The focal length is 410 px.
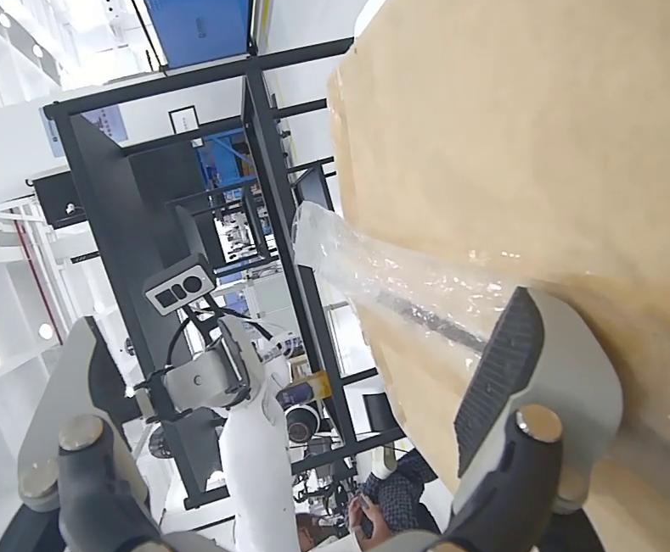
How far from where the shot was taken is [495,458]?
0.070 m

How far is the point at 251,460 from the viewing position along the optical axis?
0.454 metres

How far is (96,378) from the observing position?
0.309 feet

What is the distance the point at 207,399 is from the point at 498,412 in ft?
1.083

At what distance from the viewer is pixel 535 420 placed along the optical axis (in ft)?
0.232

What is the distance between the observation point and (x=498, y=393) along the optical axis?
8.3 cm

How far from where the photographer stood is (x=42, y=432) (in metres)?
0.082

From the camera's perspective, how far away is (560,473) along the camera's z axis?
0.068 metres

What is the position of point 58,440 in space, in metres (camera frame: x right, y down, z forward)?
(-0.056, 0.034, 0.078)

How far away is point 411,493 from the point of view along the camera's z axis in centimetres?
146.6

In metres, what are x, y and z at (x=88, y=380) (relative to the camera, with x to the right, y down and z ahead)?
(-0.057, 0.025, 0.091)

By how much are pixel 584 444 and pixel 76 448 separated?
9.5 centimetres

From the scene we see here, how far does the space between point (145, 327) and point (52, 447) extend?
2.335 feet

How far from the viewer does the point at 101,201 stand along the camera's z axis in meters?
0.692

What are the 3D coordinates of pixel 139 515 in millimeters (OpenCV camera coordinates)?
(-34, 42, 67)
